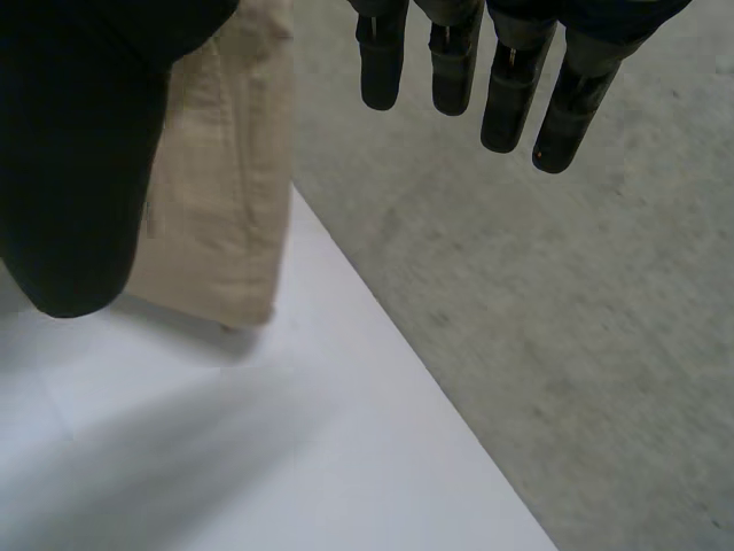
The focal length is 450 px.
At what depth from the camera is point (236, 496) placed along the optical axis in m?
0.355

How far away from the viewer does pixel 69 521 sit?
269mm

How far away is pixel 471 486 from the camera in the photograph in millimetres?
620

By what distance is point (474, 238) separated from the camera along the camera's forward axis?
71.2cm

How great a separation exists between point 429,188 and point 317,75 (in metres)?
0.302

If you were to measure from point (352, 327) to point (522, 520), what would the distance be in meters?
0.382

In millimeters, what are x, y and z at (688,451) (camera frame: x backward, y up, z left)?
(-604, -243, -440)

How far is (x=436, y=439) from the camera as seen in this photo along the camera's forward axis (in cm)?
63.6

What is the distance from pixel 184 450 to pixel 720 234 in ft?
2.175

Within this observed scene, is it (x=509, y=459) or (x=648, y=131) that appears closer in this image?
(x=648, y=131)

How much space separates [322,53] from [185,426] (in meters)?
0.686

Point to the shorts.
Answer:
(219, 195)

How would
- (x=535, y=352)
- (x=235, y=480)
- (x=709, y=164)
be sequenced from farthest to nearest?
1. (x=535, y=352)
2. (x=709, y=164)
3. (x=235, y=480)

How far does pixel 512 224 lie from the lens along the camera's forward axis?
68.5cm

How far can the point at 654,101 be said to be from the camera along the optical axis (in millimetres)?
592

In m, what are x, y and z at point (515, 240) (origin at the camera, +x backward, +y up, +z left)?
(-0.684, 0.048, -0.231)

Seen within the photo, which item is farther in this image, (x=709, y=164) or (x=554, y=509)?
(x=554, y=509)

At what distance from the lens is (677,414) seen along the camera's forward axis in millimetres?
607
